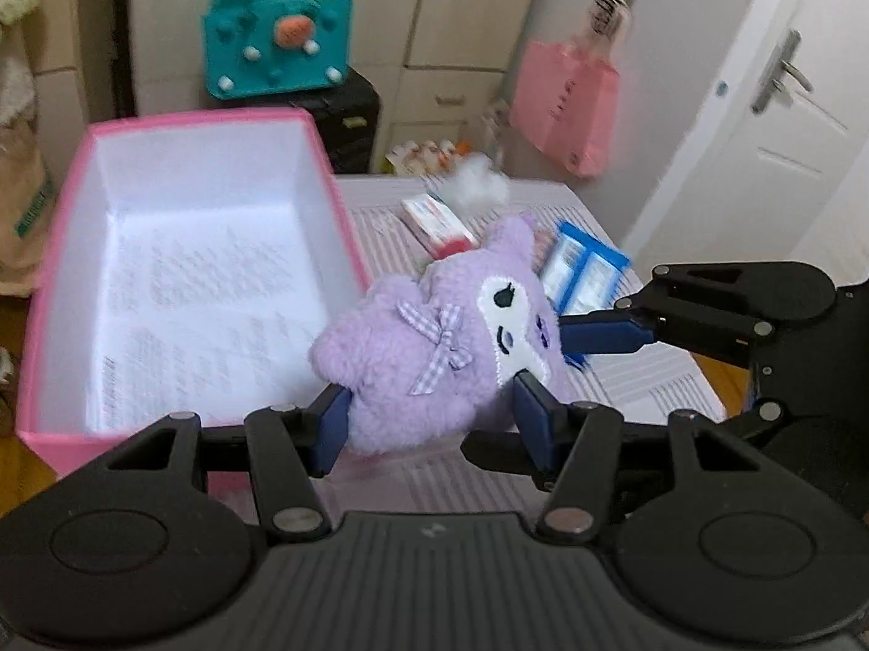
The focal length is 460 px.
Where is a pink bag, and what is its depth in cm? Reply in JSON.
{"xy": [566, 100], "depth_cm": 103.3}
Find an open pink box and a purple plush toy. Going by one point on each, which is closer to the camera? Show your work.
Open pink box: pixel (229, 278), depth ≈ 37.7 cm
Purple plush toy: pixel (425, 355), depth ≈ 15.2 cm
Compare the depths: 15.2 < 37.7
Closer to the camera: purple plush toy
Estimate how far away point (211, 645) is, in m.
0.033
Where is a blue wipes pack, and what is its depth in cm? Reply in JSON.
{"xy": [586, 266], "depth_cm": 43.6}
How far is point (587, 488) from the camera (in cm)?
6.8
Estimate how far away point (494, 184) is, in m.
0.502
